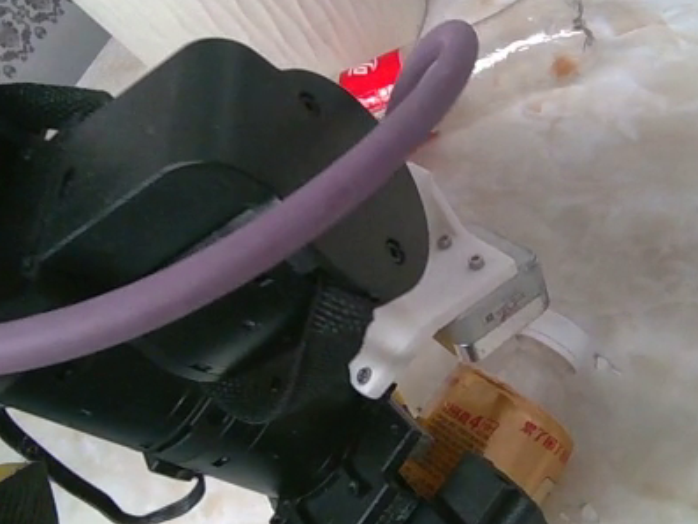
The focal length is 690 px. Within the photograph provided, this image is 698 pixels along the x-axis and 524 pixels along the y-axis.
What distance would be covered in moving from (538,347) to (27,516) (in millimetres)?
267

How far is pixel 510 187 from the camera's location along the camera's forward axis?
1.400 ft

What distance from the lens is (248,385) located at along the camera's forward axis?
6.30 inches

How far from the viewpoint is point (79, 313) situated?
0.11 metres

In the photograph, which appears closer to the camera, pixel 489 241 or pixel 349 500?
pixel 349 500

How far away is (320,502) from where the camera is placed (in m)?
0.23

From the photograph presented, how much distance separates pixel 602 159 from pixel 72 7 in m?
0.70

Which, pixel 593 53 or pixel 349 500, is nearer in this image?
pixel 349 500

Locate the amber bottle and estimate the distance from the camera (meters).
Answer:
(503,431), 0.290 meters

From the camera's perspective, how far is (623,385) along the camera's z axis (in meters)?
0.33

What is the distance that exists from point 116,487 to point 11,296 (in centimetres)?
35.2

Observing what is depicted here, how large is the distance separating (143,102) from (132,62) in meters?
0.67

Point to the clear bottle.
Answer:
[530, 27]

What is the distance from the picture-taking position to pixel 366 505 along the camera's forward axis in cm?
21.5

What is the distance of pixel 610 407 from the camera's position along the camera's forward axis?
33.3 cm

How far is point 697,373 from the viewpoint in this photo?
320mm

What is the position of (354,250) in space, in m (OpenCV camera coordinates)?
(0.001, -0.002, 0.143)

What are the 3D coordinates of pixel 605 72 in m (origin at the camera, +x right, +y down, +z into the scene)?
(0.167, -0.123, 0.435)

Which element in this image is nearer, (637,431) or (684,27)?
(637,431)
